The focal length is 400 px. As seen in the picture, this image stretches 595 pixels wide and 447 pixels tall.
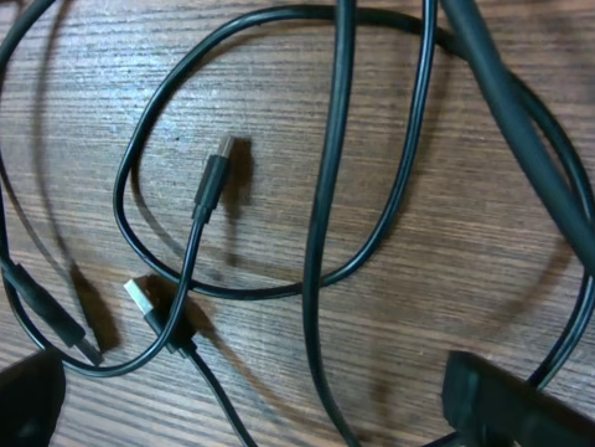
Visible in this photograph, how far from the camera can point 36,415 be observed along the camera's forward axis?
0.255ft

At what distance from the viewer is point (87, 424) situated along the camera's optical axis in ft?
0.552

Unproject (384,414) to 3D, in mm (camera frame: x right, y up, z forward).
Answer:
(27, -60, 129)

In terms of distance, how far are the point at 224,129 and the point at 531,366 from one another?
4.34 inches

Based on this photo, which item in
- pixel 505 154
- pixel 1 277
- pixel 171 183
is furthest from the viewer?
pixel 1 277

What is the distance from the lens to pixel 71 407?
169 millimetres

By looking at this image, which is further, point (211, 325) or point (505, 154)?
point (211, 325)

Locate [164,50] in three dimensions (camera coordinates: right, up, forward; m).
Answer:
(-0.043, 0.056, 0.125)

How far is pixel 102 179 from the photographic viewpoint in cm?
14.1

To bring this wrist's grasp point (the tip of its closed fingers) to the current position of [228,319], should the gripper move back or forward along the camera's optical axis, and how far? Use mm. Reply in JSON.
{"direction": "forward", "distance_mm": 43}

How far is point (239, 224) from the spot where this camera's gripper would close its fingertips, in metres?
0.050

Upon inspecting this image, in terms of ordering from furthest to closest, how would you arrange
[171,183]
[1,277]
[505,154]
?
[1,277] → [171,183] → [505,154]

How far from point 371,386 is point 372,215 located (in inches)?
2.14

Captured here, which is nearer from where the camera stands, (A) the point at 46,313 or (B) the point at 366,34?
(B) the point at 366,34

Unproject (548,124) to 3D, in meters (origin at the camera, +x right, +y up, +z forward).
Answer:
(0.059, 0.024, 0.101)

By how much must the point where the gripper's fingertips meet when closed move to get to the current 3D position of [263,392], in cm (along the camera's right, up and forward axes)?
(-0.3, -2.4, 4.5)

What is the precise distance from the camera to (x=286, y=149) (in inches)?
4.76

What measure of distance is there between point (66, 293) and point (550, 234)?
0.552ft

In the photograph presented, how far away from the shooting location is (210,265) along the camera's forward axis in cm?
13.5

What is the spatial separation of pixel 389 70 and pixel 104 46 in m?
0.095

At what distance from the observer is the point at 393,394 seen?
12.7cm

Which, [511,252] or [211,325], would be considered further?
[211,325]

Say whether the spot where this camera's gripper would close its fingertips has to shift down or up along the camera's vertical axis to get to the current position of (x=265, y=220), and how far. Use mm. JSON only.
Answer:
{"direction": "up", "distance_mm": 36}

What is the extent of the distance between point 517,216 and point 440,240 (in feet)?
0.063

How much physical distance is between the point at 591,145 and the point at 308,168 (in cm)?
6.9

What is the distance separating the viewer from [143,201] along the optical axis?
0.138 m

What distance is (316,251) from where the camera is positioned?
0.117 meters
